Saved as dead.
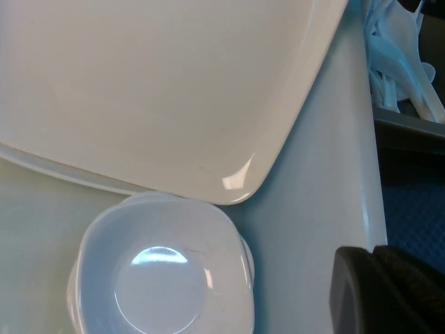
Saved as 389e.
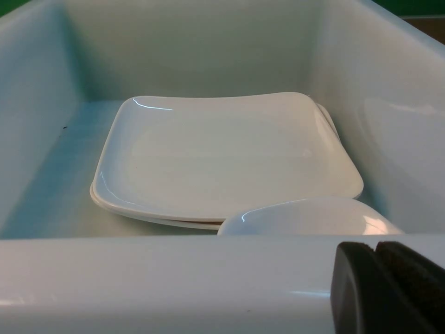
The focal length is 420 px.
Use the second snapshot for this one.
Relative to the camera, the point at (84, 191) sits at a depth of 42.4 cm.
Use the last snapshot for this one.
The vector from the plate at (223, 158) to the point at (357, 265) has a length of 34.7 cm.
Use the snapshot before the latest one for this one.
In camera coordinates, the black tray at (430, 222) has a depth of 46.7 cm.
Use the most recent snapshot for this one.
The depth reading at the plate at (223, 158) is 44.8 cm.
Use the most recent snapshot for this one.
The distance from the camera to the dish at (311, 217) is 32.2 cm.
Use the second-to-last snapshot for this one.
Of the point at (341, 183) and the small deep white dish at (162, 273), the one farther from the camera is the small deep white dish at (162, 273).
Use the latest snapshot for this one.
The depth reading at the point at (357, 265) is 10.4 cm.
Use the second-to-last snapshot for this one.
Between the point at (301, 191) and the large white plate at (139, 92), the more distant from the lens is the large white plate at (139, 92).
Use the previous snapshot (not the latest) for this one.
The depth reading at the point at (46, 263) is 32.4 cm.
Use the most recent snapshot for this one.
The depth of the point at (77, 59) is 55.1 cm.
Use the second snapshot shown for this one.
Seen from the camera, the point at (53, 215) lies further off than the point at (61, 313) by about 26.7 cm.
